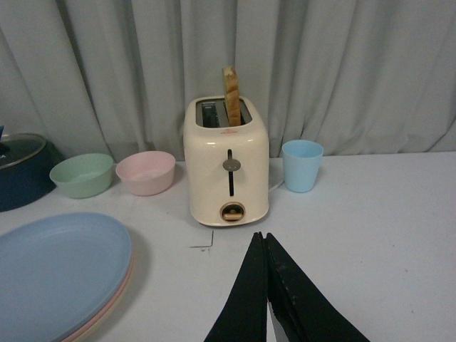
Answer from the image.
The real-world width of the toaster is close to 12 centimetres.
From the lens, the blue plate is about 41 centimetres away.
